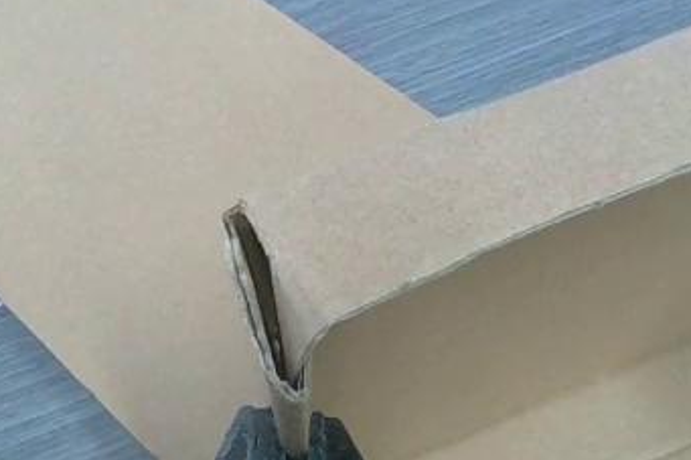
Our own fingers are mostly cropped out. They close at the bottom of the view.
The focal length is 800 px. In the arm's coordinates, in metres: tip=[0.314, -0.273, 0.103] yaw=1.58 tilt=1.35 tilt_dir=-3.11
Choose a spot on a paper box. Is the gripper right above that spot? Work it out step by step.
Paper box: pixel (639, 300)
Spot straight below the gripper: (296, 438)
Offset right in the image: about 0.082 m
Offset up in the image: about 0.045 m
Image right, in the arm's axes = (cos(yaw), sin(yaw)) = (cos(1.58), sin(1.58)) = (-0.009, 1.000)
Image up, in the arm's axes = (-sin(yaw), cos(yaw)) = (-1.000, -0.009)
Move = offset right * image right + offset up * image up = 0.082 * (-0.009, 1.000) + 0.045 * (-1.000, -0.009) = (-0.046, 0.082) m
Target = tip + move = (0.314, -0.273) + (-0.046, 0.082) = (0.268, -0.191) m
Distance to move = sqrt((-0.046)^2 + 0.082^2) = 0.094 m
Lined up (within 0.02 m)? 0.094 >= 0.02, so no
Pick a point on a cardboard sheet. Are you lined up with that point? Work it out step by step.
Cardboard sheet: pixel (75, 114)
Spot straight below the gripper: (296, 438)
Offset right in the image: about -0.076 m
Offset up in the image: about 0.130 m
Image right, in the arm's axes = (cos(yaw), sin(yaw)) = (cos(1.58), sin(1.58)) = (-0.009, 1.000)
Image up, in the arm's axes = (-sin(yaw), cos(yaw)) = (-1.000, -0.009)
Move = offset right * image right + offset up * image up = -0.076 * (-0.009, 1.000) + 0.130 * (-1.000, -0.009) = (-0.129, -0.077) m
Target = tip + move = (0.314, -0.273) + (-0.129, -0.077) = (0.185, -0.350) m
Distance to move = sqrt((-0.129)^2 + (-0.077)^2) = 0.150 m
Lined up (within 0.02 m)? 0.150 >= 0.02, so no
